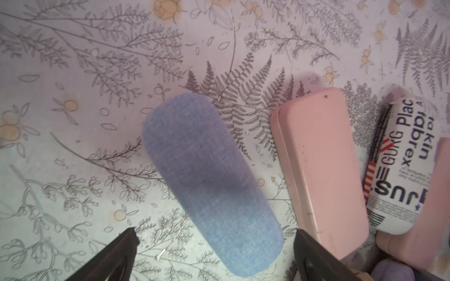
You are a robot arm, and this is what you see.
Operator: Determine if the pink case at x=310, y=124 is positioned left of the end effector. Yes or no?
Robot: no
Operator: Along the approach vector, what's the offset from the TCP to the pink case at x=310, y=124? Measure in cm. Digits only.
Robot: 7
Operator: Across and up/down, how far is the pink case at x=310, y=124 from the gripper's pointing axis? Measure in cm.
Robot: right by 8 and up by 4
